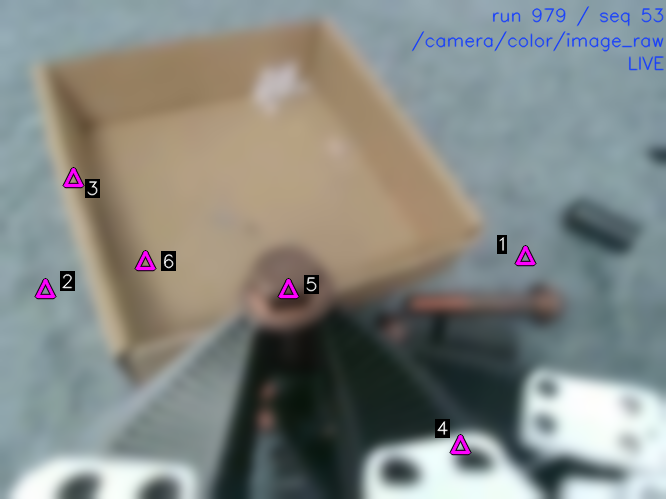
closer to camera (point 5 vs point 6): Point 5.
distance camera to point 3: 189mm.
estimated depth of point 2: 206mm.
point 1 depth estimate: 249mm.
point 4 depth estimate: 75mm.
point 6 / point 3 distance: 47mm.
